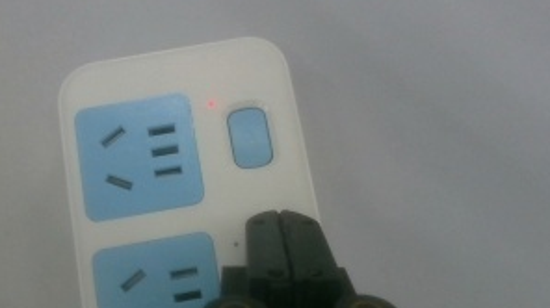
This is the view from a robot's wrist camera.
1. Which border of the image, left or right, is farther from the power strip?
right
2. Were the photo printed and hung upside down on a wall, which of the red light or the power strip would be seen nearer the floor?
the red light
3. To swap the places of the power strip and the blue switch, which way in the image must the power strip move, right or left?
right
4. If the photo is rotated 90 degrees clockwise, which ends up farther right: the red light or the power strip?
the red light
